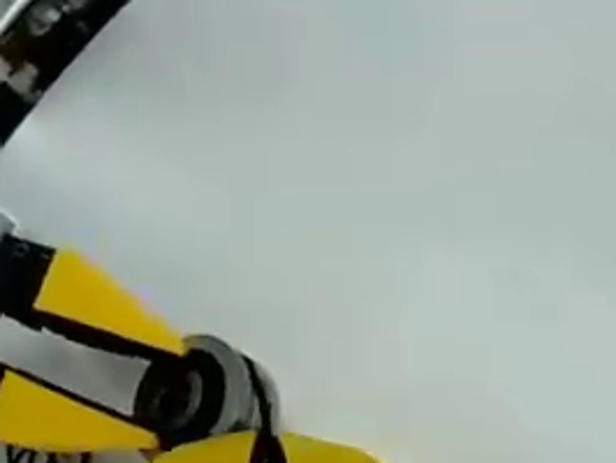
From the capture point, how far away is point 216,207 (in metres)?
0.20

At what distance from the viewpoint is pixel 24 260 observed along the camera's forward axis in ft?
0.44

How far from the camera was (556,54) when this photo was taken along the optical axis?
0.15 m

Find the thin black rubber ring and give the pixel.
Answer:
[260, 392]

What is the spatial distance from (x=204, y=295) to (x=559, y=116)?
13.8cm

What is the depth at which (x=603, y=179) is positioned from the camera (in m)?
0.12

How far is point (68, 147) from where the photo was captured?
0.35 m

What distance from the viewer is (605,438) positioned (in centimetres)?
8.7

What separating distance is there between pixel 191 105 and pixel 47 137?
0.22 meters

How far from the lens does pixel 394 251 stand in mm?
146

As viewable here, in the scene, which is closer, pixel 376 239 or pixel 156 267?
pixel 376 239

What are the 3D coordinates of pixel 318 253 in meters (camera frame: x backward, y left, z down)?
(-0.161, -0.003, 0.007)

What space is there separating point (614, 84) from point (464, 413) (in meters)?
0.11

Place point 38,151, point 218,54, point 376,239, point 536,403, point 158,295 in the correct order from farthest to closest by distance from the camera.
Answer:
point 38,151
point 218,54
point 158,295
point 376,239
point 536,403

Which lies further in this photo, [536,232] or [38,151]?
[38,151]

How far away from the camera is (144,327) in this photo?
0.436ft

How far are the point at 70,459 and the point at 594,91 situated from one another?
0.759ft

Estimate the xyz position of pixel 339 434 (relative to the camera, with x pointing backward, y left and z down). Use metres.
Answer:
(-0.122, -0.009, 0.054)
